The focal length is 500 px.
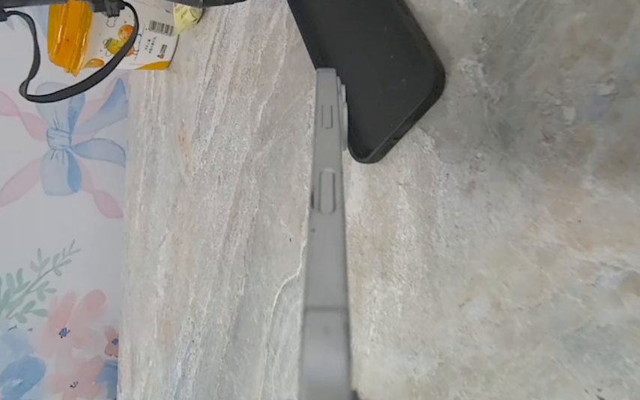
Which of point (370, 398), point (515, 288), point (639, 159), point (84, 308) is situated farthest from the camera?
point (84, 308)

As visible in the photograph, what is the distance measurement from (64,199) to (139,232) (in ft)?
0.451

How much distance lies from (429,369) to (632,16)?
17.4 centimetres

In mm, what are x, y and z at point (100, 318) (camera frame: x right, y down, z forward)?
(-299, 147, 709)

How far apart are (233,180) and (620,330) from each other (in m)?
0.309

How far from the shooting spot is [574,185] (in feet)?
0.653

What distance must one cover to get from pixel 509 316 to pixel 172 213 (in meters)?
0.395

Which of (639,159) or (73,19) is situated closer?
(639,159)

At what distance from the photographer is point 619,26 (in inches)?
7.19

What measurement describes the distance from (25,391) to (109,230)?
8.07 inches

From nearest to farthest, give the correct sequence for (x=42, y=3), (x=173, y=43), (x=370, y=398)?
(x=42, y=3), (x=370, y=398), (x=173, y=43)

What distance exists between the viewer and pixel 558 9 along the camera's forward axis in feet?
0.659

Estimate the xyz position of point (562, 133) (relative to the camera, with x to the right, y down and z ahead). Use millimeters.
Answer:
(98, -26, 202)

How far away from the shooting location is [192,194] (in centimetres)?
49.8

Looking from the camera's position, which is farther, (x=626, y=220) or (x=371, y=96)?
(x=371, y=96)

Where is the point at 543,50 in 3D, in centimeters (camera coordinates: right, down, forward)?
(9.4, -6.0, 20.7)

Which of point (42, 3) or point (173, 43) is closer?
point (42, 3)

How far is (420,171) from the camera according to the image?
0.860ft

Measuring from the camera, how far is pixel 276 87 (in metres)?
0.374

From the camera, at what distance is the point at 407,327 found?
271 millimetres

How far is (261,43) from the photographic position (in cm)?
39.2

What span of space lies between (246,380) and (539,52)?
31.2cm

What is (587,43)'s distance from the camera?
192mm
